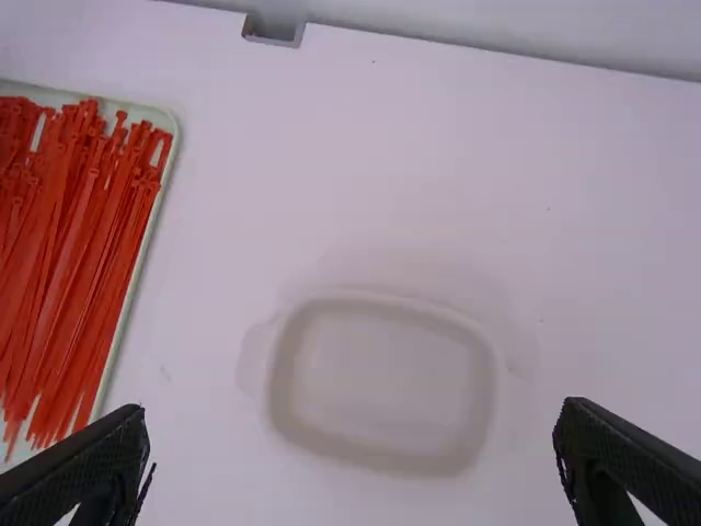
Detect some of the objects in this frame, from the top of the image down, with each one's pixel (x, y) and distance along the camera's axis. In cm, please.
white tray: [45, 96]; 44.5 cm
clear plastic container: [388, 382]; 38.1 cm

